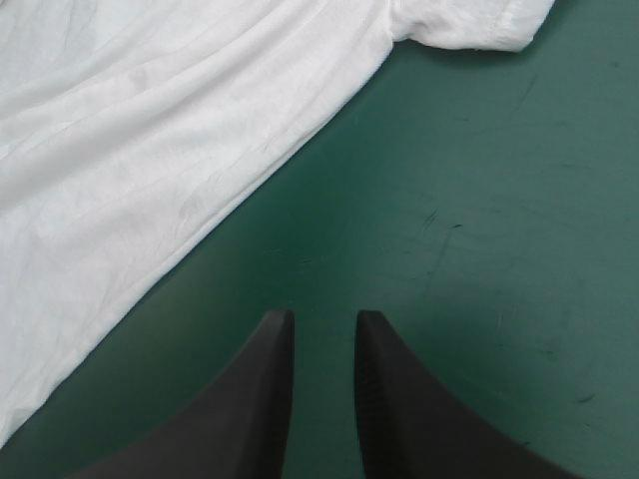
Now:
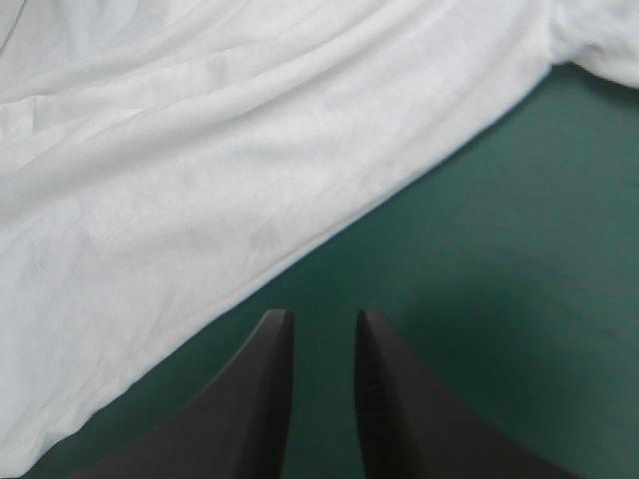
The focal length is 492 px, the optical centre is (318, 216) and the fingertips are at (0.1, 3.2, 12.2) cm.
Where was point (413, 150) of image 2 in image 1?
[301, 118]
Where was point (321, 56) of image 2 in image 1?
[224, 56]
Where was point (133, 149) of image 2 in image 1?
[71, 154]
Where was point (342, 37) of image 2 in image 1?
[239, 39]
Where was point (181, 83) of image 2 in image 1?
[108, 94]
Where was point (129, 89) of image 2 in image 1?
[64, 105]
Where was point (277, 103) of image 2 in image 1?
[191, 101]
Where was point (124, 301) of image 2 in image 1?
[75, 285]
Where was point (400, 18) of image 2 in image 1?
[284, 20]
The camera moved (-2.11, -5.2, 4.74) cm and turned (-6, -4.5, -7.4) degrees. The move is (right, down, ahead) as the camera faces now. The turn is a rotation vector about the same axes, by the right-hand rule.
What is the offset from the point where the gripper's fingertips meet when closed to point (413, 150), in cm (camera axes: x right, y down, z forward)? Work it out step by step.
Match in image 1: (301, 118)
Lens distortion: small
Without the rotation = (301, 118) rotated by (6, 4.5, 7.4) degrees = (356, 64)
Shift in y = 64 − 150 = -86 px
Pixels from centre = 64 − 216 = -152 px
Depth = (focal length × move down − pixels from centre × move ahead) / shift = (492 × (-5.2) − (-152) × 4.74) / (-86) = (-2558.4 − (-720.48)) / (-86) = -1837.92 / (-86) = 21.4 cm
Right of the camera = (x − centre x) × depth / focal length = (413 − 318) × 21.4 / 492 = 4.1 cm
Down from the camera = (y − centre y) × depth / focal length = (150 − 216) × 21.4 / 492 = -2.9 cm
Offset = (right, down, depth) − fingertips = (4.1, -2.9, 21.4) − (0.1, 3.2, 12.2) = (4.0, -6.1, 9.2) cm
Between the fingers? no
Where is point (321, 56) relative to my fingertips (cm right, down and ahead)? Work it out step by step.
Match in image 1: (224, 56)
Lens distortion: small
Without the rotation = (224, 56) rotated by (6, 4.5, 7.4) degrees = (286, -10)
Shift in y = -10 − 56 = -66 px
Pixels from centre = -10 − 216 = -226 px
Depth = (focal length × move down − pixels from centre × move ahead) / shift = (492 × (-5.2) − (-226) × 4.74) / (-66) = (-2558.4 − (-1071.24)) / (-66) = -1487.16 / (-66) = 22.5 cm
Right of the camera = (x − centre x) × depth / focal length = (321 − 318) × 22.5 / 492 = 0.1 cm
Down from the camera = (y − centre y) × depth / focal length = (56 − 216) × 22.5 / 492 = -7.3 cm
Offset = (right, down, depth) − fingertips = (0.1, -7.3, 22.5) − (0.1, 3.2, 12.2) = (0.0, -10.5, 10.3) cm
Between the fingers? no
